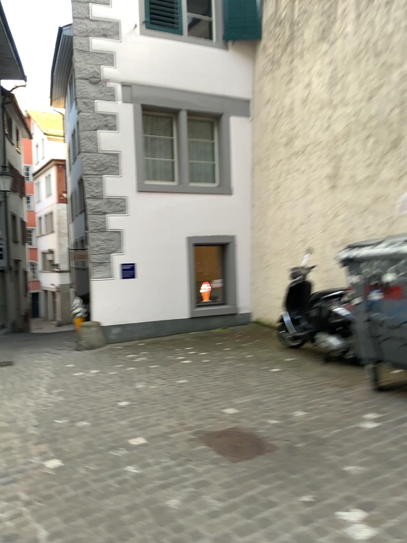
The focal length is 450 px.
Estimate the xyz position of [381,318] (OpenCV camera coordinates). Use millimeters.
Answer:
(1444, 424, 3627)

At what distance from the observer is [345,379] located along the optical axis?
14.0 ft

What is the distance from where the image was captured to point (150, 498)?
2.42 metres

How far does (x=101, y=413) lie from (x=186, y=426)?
36.1 inches

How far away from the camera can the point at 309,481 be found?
2.42 meters

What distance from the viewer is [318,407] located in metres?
3.57

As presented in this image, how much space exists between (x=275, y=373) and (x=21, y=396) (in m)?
2.72

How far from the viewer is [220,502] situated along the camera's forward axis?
2.31 meters

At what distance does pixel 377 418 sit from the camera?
126 inches

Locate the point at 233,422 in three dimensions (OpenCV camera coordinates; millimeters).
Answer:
(233, 1193, 3428)

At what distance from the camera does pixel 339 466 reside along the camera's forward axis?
255cm

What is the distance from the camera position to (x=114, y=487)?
2.57 m

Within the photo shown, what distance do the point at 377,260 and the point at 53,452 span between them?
9.59 ft

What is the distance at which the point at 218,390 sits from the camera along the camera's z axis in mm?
4328

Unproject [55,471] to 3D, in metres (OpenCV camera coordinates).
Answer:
(-0.94, 1.31, 2.87)
